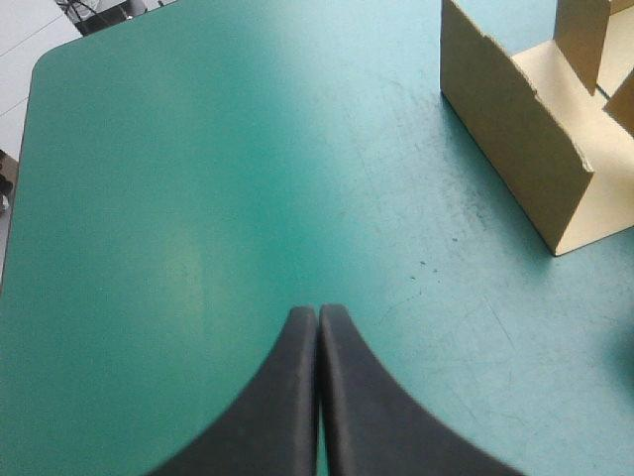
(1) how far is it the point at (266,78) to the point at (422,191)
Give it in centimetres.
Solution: 21.7 centimetres
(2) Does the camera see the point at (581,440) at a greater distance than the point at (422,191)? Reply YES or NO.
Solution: NO
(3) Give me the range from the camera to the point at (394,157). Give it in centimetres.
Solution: 42.4 centimetres
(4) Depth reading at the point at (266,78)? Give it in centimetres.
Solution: 51.5 centimetres
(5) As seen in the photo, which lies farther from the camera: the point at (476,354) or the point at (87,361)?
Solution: the point at (87,361)
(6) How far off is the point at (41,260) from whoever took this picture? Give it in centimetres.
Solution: 46.8 centimetres
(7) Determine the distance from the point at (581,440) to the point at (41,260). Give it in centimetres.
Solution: 46.0 centimetres
